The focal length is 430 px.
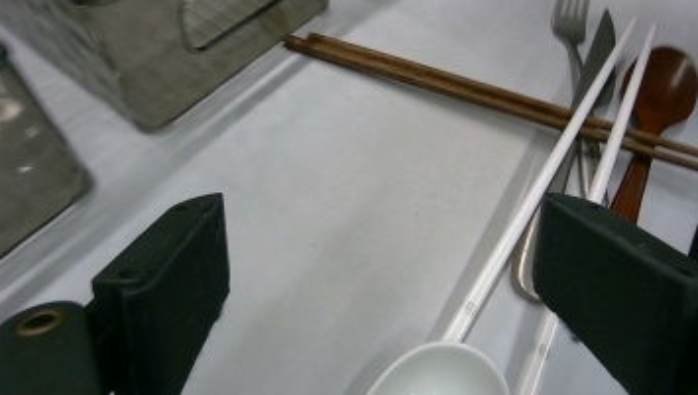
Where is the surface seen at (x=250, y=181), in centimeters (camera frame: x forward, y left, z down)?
(20.7, 4.8, -0.8)

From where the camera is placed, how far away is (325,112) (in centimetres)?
23.4

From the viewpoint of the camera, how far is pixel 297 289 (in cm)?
18.2

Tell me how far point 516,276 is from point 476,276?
0.017 metres

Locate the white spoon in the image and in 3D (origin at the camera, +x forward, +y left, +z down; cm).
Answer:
(433, 394), at (15.5, -3.0, 7.1)

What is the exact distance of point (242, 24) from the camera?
0.218 m

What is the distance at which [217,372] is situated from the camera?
0.162 meters

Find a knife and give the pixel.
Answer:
(602, 48)

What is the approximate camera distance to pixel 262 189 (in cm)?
20.5

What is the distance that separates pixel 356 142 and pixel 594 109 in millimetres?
141

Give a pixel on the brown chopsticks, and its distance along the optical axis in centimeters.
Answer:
[480,93], 23.7 centimeters

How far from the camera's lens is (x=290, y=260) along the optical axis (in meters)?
0.188

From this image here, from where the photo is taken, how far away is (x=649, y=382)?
6.8 centimetres

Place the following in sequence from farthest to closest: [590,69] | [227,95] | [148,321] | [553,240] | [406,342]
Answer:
[590,69]
[227,95]
[406,342]
[553,240]
[148,321]

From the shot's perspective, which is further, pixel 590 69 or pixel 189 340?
pixel 590 69

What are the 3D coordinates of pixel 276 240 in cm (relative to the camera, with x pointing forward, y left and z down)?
(19.2, 3.3, 1.9)

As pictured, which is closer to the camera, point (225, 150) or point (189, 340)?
point (189, 340)

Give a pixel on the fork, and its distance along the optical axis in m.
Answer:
[577, 10], 0.287 m

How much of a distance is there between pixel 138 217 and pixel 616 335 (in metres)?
0.184

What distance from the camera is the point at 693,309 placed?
61mm

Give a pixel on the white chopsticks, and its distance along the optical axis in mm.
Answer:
(561,148), 213 mm

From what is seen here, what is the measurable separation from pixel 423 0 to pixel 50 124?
24.2 cm
